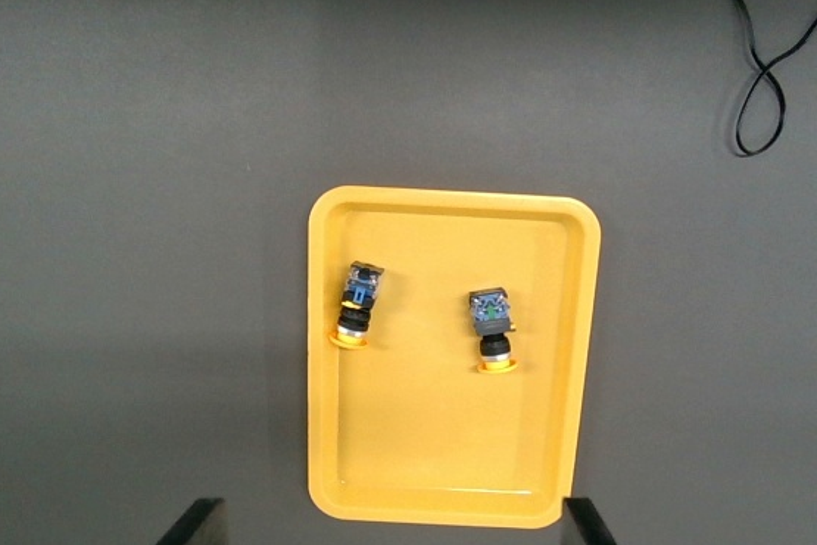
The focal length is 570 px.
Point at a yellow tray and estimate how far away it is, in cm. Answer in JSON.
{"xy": [421, 439], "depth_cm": 59.0}
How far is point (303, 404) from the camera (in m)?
0.586
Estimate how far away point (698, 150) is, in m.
0.522
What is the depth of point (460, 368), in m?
0.572
